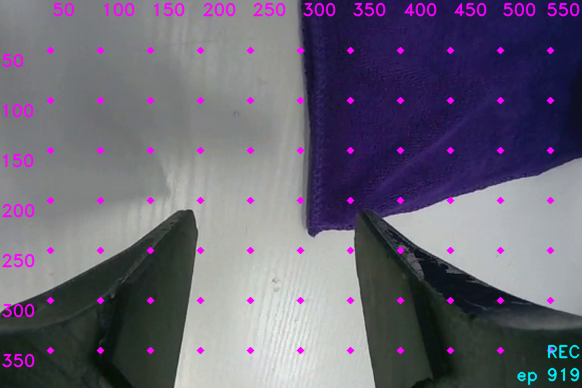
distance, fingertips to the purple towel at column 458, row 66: 111 millimetres
